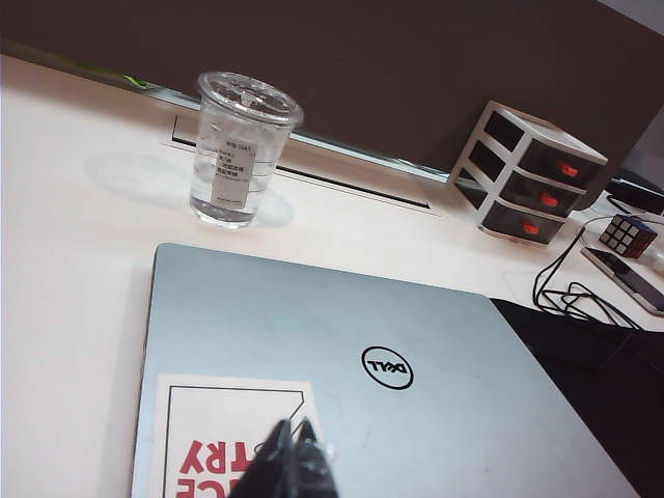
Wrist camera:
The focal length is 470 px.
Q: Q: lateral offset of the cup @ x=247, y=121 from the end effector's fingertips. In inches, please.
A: 3 left
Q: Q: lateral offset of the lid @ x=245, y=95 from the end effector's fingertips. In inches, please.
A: 3 left
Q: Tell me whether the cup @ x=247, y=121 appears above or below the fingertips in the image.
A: above
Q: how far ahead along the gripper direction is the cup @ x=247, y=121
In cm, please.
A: 32
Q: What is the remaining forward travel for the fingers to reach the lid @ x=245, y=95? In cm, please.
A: 35
